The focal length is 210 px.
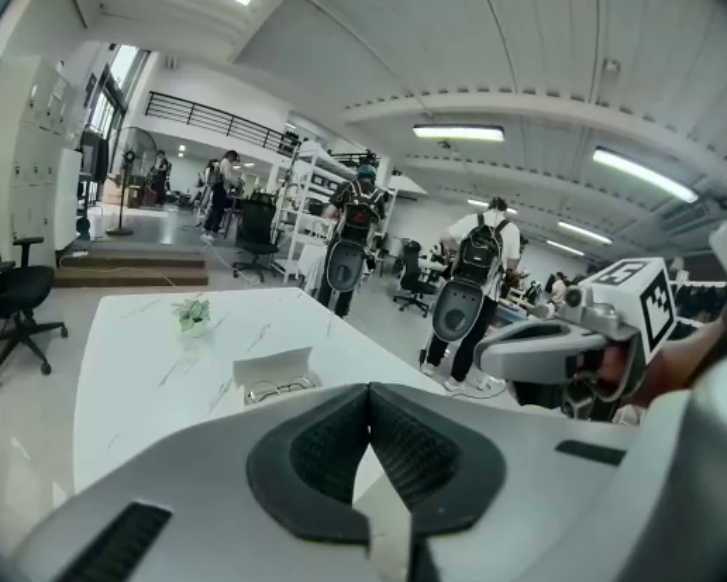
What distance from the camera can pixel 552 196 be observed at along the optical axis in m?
3.24

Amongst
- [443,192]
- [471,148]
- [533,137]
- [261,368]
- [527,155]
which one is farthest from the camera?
[443,192]

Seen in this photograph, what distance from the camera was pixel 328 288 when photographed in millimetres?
2018

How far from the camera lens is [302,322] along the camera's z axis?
65.1 centimetres

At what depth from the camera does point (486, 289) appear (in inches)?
60.21

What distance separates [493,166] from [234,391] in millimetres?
4713

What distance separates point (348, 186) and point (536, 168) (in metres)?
3.36

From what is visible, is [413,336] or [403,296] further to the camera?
[403,296]

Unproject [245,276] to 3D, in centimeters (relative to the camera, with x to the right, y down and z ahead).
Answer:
(-163.5, -18.9, 274.9)

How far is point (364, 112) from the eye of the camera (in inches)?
106.43

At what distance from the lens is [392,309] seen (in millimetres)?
3270

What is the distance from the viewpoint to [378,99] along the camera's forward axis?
2.41 metres

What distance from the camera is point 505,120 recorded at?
6.205ft

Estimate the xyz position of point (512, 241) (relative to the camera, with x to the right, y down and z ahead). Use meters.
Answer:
(1.181, -0.388, 1.461)

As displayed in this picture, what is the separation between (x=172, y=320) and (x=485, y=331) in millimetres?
1955

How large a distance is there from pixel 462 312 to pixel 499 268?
0.46 m

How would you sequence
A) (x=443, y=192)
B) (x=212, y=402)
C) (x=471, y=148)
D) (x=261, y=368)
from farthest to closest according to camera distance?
(x=443, y=192)
(x=471, y=148)
(x=261, y=368)
(x=212, y=402)

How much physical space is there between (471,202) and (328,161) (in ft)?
12.08

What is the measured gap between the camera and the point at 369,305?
10.407 feet

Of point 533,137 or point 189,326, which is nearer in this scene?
point 189,326

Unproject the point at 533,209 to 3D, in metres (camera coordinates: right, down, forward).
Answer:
(4.308, -2.059, 4.325)

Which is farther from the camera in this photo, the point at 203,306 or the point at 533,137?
the point at 533,137

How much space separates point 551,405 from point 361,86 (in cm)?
349.7
